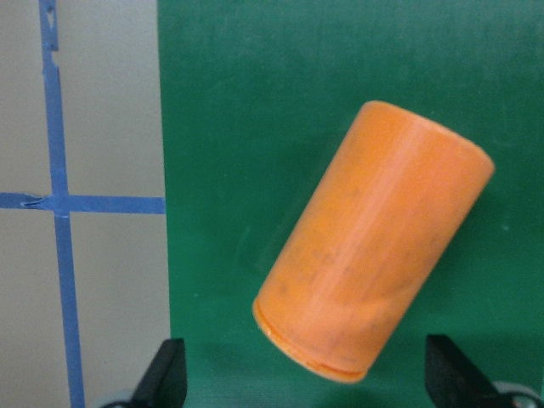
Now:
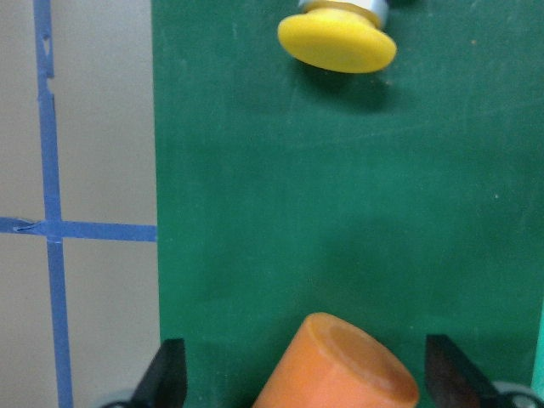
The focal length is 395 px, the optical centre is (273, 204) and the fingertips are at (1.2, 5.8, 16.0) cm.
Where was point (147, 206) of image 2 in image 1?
[155, 177]
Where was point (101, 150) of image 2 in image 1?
[107, 123]
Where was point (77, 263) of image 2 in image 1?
[85, 239]
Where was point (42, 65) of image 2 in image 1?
[47, 37]
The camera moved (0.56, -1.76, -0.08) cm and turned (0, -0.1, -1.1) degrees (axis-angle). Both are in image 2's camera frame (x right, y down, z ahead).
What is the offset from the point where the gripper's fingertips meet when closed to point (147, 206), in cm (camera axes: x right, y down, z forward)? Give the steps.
In image 1: (155, 177)
Lens distortion: small
With the camera's turn undone = (155, 177) rotated by (0, 0.1, 1.1) degrees = (156, 175)
Parallax in y = 175 - 206 = -31 px
Pixels from centre = 175 - 204 = -29 px
Depth = (focal length * move down - pixels from centre * move ahead) / parallax = (395 * (-1.76) - (-29) * (-0.08)) / (-31) = (-695.2 - 2.32) / (-31) = -697.52 / (-31) = 22.5 cm
Right of the camera = (x - centre x) * depth / focal length = (147 - 273) * 22.5 / 395 = -7.2 cm
Down from the camera = (y - centre y) * depth / focal length = (206 - 204) * 22.5 / 395 = 0.1 cm
Offset = (right, down, depth) - fingertips = (-7.2, 0.1, 22.5) - (1.2, 5.8, 16.0) = (-8.4, -5.7, 6.5) cm
If I closed now, would that point be between the fingertips? no
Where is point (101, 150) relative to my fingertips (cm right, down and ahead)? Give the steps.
In image 1: (107, 123)
Lens distortion: small
With the camera's turn undone = (107, 123) rotated by (0, 0.1, 1.1) degrees = (109, 120)
Parallax in y = 120 - 150 = -30 px
Pixels from centre = 120 - 204 = -84 px
Depth = (focal length * move down - pixels from centre * move ahead) / parallax = (395 * (-1.76) - (-84) * (-0.08)) / (-30) = (-695.2 - 6.72) / (-30) = -701.92 / (-30) = 23.4 cm
Right of the camera = (x - centre x) * depth / focal length = (101 - 273) * 23.4 / 395 = -10.2 cm
Down from the camera = (y - centre y) * depth / focal length = (150 - 204) * 23.4 / 395 = -3.2 cm
Offset = (right, down, depth) - fingertips = (-10.2, -3.2, 23.4) - (1.2, 5.8, 16.0) = (-11.4, -9.0, 7.4) cm
If I closed now, would that point be between the fingertips? no
